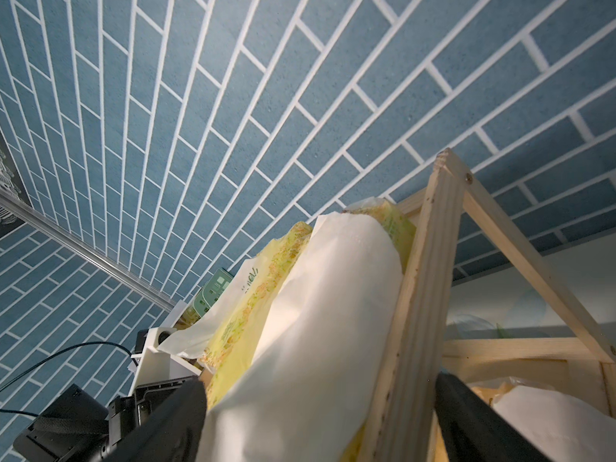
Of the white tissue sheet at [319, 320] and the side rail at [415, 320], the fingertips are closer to the white tissue sheet.
